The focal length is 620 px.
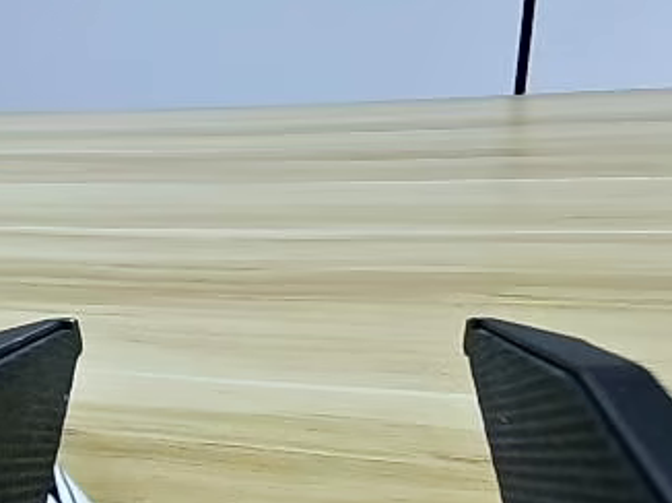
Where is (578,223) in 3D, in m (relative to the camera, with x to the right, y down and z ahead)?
(0.168, -0.018, 0.456)

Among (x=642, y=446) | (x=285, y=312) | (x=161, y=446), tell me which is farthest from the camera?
(x=285, y=312)

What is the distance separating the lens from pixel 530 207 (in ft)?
1.616

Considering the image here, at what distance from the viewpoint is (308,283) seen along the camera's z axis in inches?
15.42

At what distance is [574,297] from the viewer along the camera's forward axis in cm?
36.0

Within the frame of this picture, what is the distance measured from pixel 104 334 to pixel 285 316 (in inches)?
4.06

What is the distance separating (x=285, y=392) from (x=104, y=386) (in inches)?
3.57

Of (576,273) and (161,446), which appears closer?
(161,446)

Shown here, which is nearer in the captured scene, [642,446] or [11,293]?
[642,446]

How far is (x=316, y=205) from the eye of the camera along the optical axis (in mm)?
527

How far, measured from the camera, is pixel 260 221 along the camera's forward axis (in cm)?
49.6

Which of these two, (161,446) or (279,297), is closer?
(161,446)

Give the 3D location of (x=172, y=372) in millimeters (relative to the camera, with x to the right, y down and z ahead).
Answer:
(-82, 61, 305)

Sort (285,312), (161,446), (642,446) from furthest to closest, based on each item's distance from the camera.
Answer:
(285,312), (161,446), (642,446)

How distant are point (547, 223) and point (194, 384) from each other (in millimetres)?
284

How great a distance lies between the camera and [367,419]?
0.874 feet

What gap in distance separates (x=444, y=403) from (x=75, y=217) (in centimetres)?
38.7

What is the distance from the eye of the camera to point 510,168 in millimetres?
598

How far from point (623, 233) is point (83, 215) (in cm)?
42.0

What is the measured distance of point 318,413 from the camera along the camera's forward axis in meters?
0.272

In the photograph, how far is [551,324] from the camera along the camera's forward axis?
1.100ft

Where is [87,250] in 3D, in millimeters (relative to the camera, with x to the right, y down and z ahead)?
(-187, -1, 459)

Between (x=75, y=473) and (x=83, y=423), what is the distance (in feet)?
0.110
